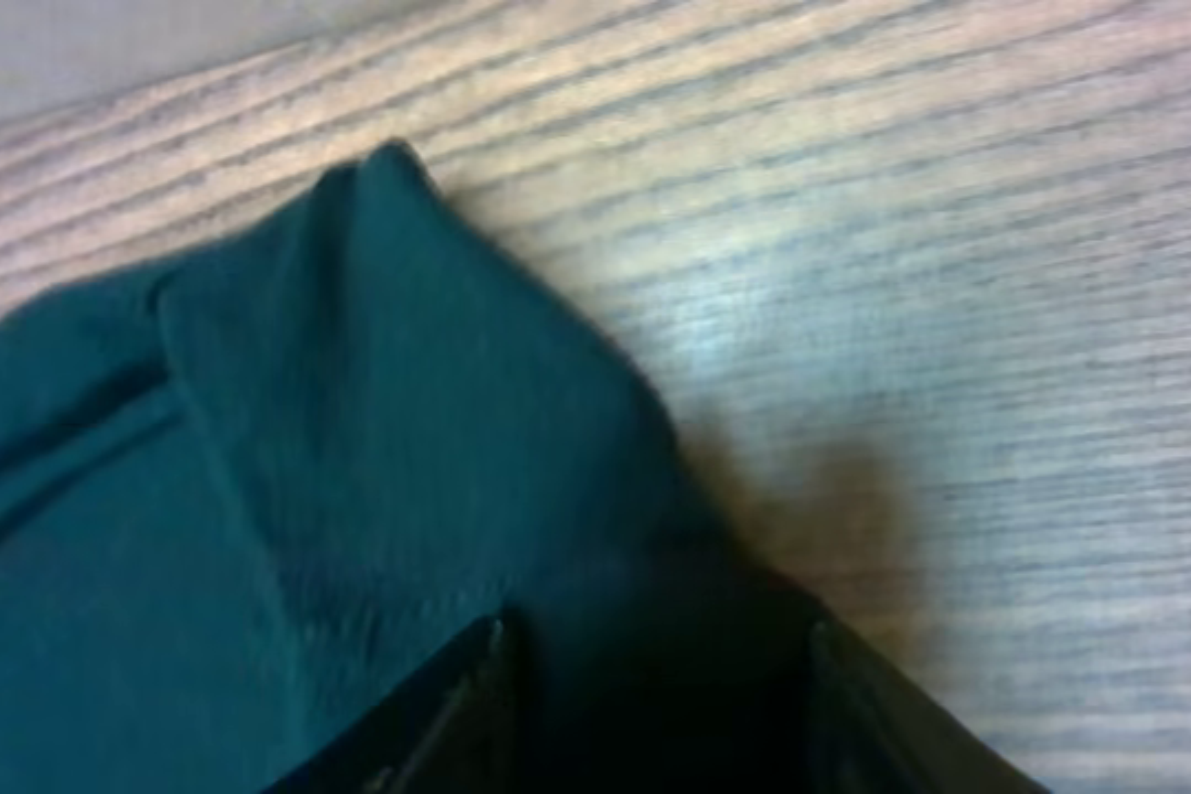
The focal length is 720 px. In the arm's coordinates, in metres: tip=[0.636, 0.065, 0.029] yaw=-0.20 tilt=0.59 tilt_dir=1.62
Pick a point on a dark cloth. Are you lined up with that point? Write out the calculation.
Dark cloth: at (316, 453)
Where the gripper would land: (656, 653)
Gap right in the image ≈ -0.061 m
Gap up in the image ≈ 0.027 m
Image right, in the arm's axes = (cos(yaw), sin(yaw)) = (cos(-0.20), sin(-0.20)) = (0.980, -0.199)
Image up, in the arm's axes = (-sin(yaw), cos(yaw)) = (0.199, 0.980)
Move = gap right × image right + gap up × image up = -0.061 × (0.980, -0.199) + 0.027 × (0.199, 0.980) = (-0.054, 0.039) m
New position = tip + move = (0.636, 0.065) + (-0.054, 0.039) = (0.582, 0.104) m
Length of the move = √((-0.054)² + 0.039²) = 0.067 m
Lined up (within 0.02 m)? 0.067 ≥ 0.02, so no
